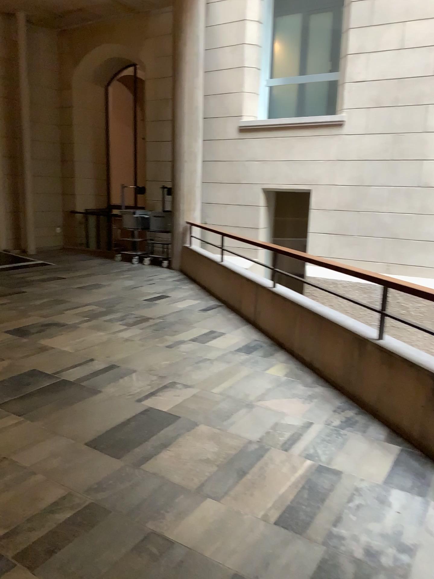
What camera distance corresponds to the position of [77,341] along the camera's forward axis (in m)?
4.65

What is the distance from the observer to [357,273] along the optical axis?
3.45 meters

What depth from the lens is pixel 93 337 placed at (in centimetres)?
478

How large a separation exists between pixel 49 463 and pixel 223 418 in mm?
1121

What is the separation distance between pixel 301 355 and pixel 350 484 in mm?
1912

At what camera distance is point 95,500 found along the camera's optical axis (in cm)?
232

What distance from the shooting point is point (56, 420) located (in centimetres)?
310

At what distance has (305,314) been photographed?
14.1 feet

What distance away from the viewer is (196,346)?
4.63m

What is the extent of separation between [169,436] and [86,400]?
0.80m

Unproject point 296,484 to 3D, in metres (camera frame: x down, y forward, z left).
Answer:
(1.01, 2.50, -0.41)

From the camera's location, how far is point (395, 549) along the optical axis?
2052 mm

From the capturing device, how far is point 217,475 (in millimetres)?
2558

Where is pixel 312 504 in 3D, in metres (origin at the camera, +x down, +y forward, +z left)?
(1.04, 2.33, -0.46)

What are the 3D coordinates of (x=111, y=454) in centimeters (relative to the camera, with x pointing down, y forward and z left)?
(93, 272, 60)

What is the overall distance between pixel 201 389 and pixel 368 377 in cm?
122

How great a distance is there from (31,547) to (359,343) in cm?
244

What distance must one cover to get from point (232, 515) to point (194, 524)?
0.19m
